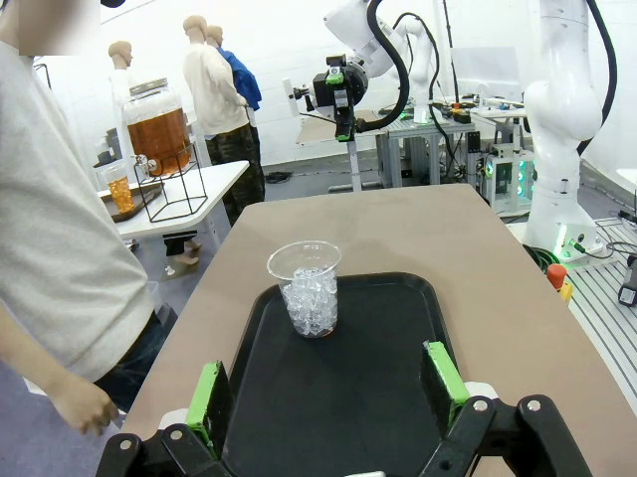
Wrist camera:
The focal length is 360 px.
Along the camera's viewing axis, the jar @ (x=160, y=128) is 82 centimetres out.
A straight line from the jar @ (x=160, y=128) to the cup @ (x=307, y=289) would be 65 centimetres long.
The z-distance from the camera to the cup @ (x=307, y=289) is 43 centimetres.
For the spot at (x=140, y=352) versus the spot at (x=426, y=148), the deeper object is the spot at (x=426, y=148).
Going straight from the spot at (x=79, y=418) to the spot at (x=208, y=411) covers 41 centimetres.
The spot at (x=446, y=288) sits 52 centimetres from the camera.
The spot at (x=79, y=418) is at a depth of 36 centimetres.
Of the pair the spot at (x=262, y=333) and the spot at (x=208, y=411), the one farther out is the spot at (x=262, y=333).
